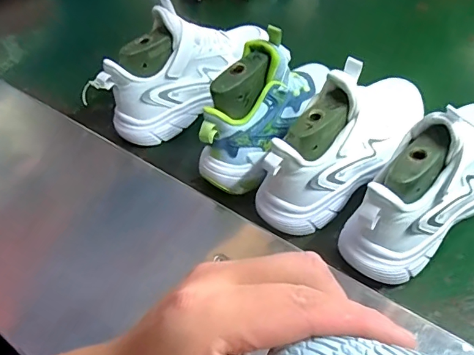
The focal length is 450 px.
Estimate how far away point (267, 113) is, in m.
0.508
